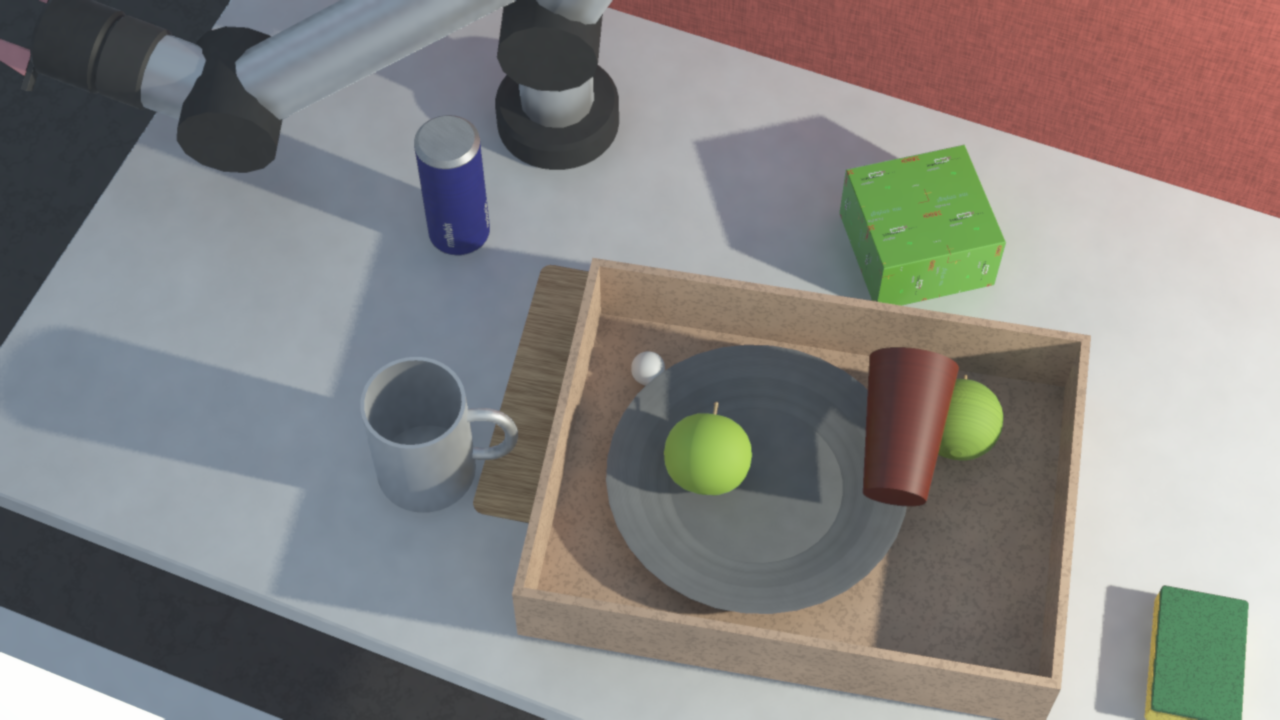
Quick one: depth of the sponge at pixel (1196, 656)? In cm, please.

149 cm

What's the depth to the cup at pixel (905, 422)? In cm, please.

150 cm

checking depth order, the spot at pixel (215, 679) or the can at pixel (452, 184) nearer the camera?

the can at pixel (452, 184)

am i right that the spot at pixel (935, 581) is further from camera than the spot at pixel (829, 100)
Reply YES or NO.

NO

Say the depth of the mug at pixel (420, 417). In cm, please.

161 cm

what's the real distance the mug at pixel (420, 417) to the can at pixel (452, 184)
In cm, please.

19 cm

